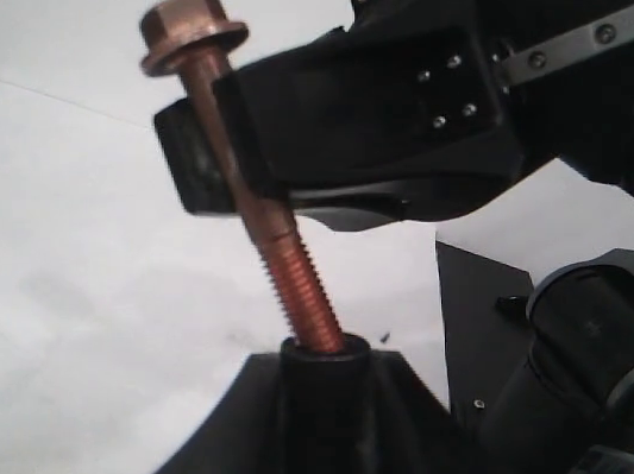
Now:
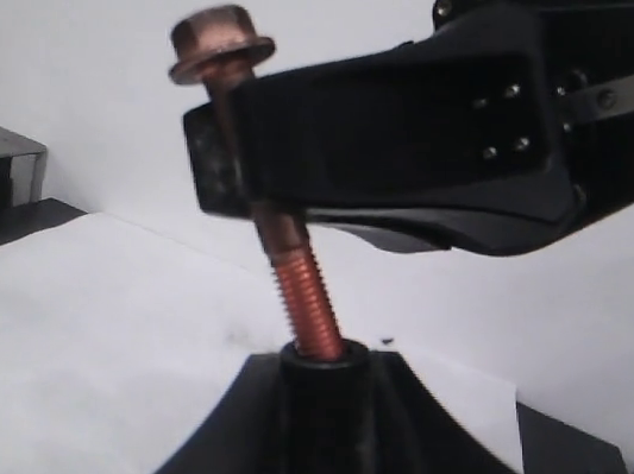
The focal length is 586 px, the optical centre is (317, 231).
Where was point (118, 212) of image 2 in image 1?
[11, 78]
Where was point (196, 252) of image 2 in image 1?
[106, 120]
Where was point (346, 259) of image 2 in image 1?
hidden
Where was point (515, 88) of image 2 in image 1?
moved
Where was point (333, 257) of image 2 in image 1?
hidden
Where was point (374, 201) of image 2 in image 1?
moved
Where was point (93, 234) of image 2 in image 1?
out of view
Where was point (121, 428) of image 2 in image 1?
[35, 302]
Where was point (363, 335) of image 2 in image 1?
hidden
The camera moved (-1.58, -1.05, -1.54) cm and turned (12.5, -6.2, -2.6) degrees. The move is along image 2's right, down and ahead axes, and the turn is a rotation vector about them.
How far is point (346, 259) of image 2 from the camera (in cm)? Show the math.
Match in image 1: hidden, so can't triangulate
Estimated depth ~ 67.5 cm
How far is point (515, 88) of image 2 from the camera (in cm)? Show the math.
Match in image 1: it moved, so can't triangulate
Estimated depth ~ 11.2 cm
